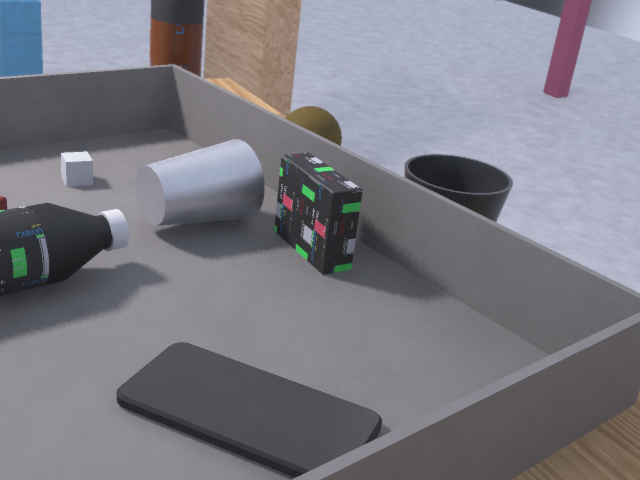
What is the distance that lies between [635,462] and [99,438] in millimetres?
313

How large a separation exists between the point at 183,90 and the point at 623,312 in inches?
21.46

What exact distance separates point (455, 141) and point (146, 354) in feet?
8.684

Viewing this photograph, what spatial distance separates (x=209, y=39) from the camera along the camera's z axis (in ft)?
7.591

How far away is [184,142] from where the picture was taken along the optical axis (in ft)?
2.921

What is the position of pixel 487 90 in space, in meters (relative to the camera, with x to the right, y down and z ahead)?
(0.792, -0.707, 3.831)

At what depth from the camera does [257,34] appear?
204.8cm

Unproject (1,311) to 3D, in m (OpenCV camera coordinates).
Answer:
(-0.215, 0.048, 0.548)

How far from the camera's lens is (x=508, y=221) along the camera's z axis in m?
2.407

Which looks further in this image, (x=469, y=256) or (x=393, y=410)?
(x=469, y=256)

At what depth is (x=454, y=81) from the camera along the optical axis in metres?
3.918

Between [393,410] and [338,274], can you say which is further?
[338,274]

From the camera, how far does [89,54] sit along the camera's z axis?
3595mm

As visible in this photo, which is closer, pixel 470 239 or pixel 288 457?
pixel 288 457

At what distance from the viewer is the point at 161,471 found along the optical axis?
16.85 inches

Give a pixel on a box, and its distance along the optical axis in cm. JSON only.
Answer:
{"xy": [317, 212], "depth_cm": 64.0}

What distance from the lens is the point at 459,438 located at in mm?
397

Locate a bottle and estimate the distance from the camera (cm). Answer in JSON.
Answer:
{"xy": [53, 243], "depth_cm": 55.5}

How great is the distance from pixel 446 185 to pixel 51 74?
1.347 feet
